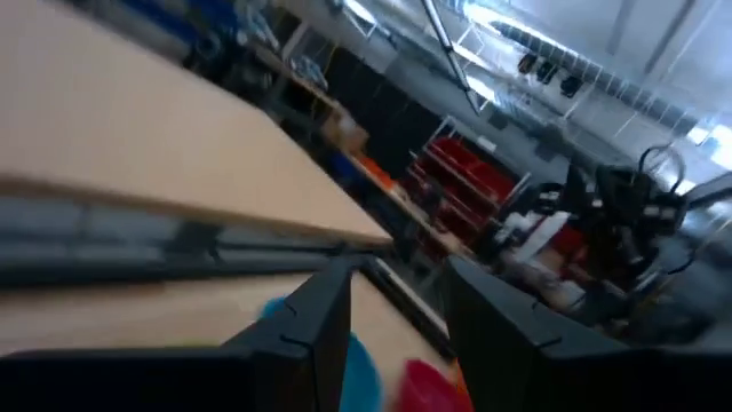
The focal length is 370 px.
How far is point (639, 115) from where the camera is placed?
11.459 feet

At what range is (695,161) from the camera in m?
3.325

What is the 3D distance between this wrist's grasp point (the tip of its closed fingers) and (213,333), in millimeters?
351

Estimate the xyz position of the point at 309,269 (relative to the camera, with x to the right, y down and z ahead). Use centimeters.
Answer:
(-10.5, 10.5, 65.6)

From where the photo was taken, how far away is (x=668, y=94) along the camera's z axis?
123.34 inches

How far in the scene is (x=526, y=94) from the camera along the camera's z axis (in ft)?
13.058

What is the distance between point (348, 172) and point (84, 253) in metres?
3.095

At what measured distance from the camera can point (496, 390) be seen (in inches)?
2.87

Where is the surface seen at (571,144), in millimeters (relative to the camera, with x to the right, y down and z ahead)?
(2162, -695, 3933)

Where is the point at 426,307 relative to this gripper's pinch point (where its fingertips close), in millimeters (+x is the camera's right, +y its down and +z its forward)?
(133, 225, 818)

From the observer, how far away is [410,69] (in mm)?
4546

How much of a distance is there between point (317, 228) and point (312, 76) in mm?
3121

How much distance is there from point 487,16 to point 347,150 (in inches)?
78.55

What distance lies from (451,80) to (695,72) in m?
2.265

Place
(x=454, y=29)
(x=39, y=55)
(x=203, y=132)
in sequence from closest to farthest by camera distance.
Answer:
(x=39, y=55) → (x=203, y=132) → (x=454, y=29)

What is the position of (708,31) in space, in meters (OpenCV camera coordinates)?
(2.402, -1.261, 2.600)

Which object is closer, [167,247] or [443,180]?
[167,247]

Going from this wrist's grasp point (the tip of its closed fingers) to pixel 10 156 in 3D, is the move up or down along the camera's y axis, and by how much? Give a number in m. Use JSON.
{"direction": "up", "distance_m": 0.070}

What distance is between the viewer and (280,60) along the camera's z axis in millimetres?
3239

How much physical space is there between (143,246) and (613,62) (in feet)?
12.921

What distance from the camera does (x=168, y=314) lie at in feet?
1.221

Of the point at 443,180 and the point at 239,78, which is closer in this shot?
the point at 239,78

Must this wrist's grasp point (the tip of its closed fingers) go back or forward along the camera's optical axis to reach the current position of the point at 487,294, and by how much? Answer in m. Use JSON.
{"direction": "back", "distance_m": 0.030}

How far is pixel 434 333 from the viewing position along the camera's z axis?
2.565 ft

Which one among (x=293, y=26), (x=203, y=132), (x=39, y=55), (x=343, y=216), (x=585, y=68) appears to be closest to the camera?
(x=39, y=55)

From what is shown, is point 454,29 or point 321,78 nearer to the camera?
point 321,78

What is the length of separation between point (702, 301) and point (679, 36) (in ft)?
9.138
